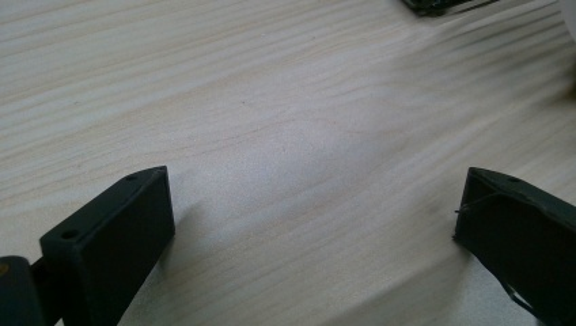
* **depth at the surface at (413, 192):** 10.7 centimetres.
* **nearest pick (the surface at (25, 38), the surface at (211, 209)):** The surface at (211, 209).
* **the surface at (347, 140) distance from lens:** 11.7 centimetres.
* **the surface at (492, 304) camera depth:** 8.1 centimetres.
